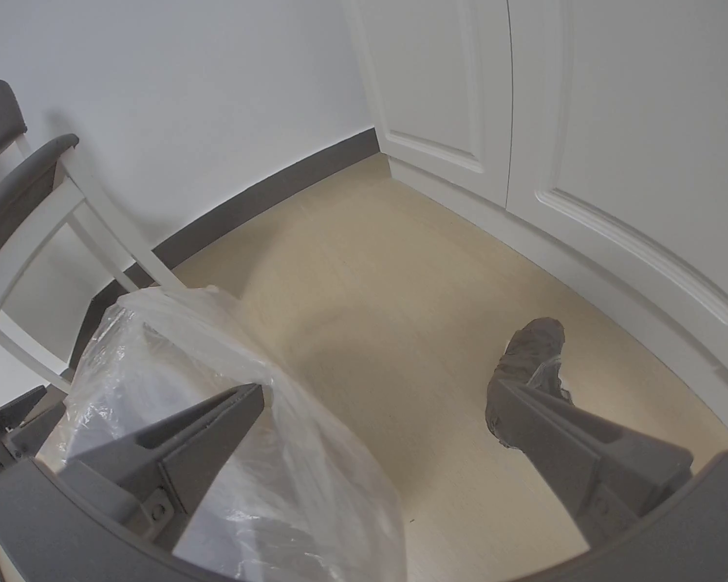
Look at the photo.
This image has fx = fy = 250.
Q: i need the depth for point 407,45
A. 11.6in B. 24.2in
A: A.
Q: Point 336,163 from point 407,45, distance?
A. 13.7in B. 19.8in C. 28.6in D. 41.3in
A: B.
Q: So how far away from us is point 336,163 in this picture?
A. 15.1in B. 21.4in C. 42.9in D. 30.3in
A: D.
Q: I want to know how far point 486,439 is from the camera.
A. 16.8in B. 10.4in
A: B.
